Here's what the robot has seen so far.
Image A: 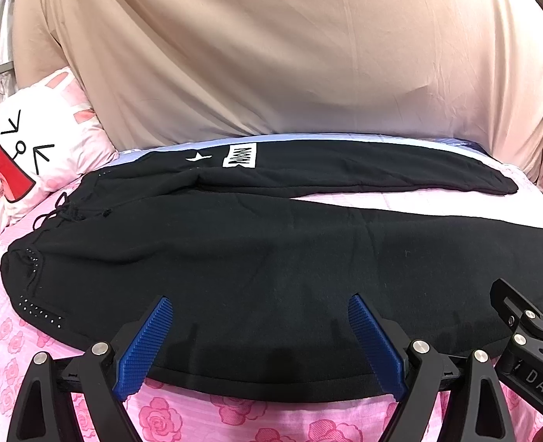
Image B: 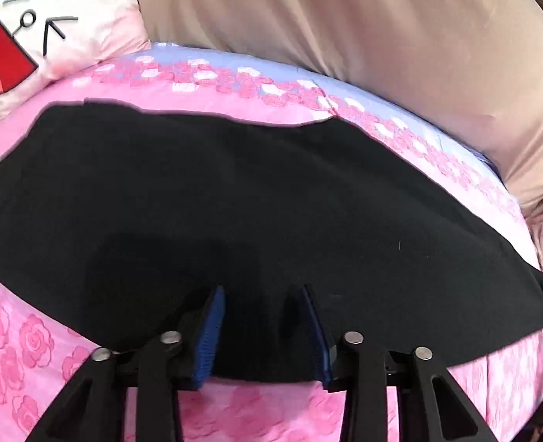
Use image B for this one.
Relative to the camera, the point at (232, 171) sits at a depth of 176 mm.
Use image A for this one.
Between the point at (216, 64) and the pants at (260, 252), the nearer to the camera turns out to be the pants at (260, 252).
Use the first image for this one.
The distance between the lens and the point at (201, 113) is 492 mm.
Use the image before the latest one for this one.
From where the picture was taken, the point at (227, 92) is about 447 mm away.
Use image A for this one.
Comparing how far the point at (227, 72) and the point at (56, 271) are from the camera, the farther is the point at (227, 72).
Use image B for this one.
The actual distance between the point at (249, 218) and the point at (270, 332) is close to 75 mm.
